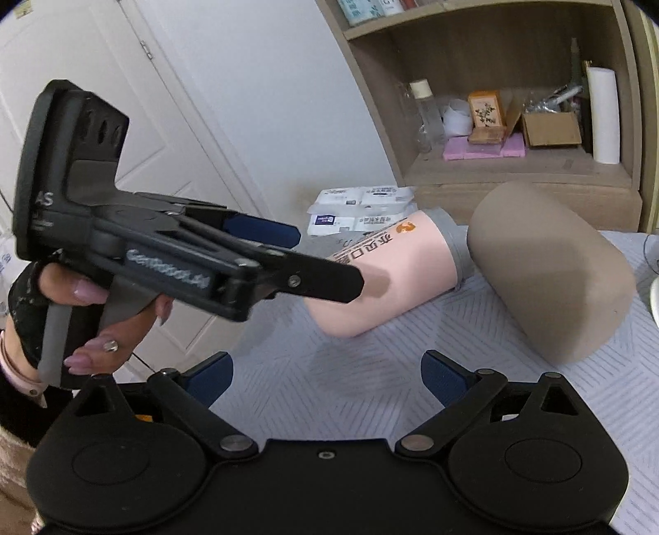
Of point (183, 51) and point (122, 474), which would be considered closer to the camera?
point (122, 474)

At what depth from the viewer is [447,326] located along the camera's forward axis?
0.200 meters

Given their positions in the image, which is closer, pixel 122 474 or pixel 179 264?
pixel 122 474

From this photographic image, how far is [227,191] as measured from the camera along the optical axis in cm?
122.0

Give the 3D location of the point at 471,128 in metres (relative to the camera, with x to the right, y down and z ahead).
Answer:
(0.327, -0.354, 0.570)

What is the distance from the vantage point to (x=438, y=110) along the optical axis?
0.552 m

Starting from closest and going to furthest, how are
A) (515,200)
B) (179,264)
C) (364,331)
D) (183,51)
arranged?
(179,264), (515,200), (364,331), (183,51)

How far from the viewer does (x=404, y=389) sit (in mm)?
181

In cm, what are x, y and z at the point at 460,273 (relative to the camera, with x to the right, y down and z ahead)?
(9.2, -0.9, 19.7)

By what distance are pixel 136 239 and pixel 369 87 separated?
1.693ft

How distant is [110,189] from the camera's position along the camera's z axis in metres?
0.147

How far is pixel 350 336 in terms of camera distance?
0.224m

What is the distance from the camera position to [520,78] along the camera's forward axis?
0.468m

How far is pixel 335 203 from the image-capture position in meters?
0.849

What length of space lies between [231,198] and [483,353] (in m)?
1.254

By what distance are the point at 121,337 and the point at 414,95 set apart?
2.147ft

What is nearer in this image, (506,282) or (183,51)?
(506,282)

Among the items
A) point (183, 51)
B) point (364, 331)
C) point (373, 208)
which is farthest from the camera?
point (183, 51)

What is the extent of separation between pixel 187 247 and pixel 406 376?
15.2cm

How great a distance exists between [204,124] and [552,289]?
1.309 metres

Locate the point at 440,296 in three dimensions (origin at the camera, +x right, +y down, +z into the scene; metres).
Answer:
(0.086, 0.008, 0.221)

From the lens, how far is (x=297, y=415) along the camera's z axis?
198mm

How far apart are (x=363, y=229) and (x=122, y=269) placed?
0.720m
